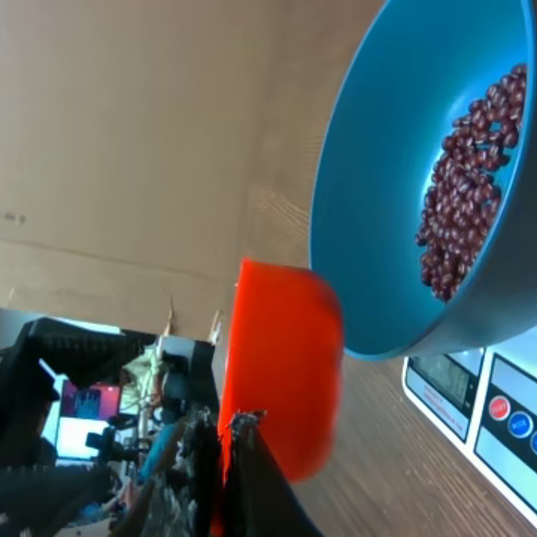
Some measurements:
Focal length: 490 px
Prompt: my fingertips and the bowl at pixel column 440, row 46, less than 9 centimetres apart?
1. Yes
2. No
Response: 2

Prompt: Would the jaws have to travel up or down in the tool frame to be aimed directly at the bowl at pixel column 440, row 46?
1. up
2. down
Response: 1

